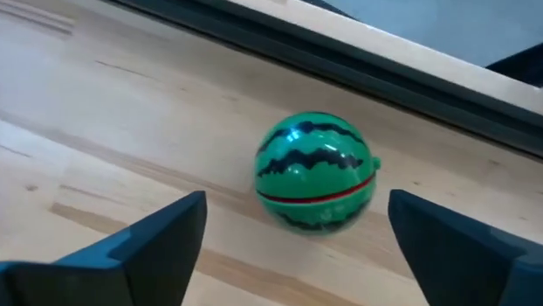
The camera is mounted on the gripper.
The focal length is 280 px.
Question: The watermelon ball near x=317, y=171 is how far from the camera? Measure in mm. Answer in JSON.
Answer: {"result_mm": 118}

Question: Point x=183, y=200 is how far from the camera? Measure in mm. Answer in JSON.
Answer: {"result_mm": 97}

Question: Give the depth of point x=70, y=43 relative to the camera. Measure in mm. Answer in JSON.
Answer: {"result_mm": 189}

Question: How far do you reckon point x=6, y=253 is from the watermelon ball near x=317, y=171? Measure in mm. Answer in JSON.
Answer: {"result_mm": 212}

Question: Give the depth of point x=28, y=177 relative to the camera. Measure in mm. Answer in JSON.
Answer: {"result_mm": 187}

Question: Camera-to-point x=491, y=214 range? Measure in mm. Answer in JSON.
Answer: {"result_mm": 175}

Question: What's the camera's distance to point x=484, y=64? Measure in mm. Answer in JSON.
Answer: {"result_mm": 179}

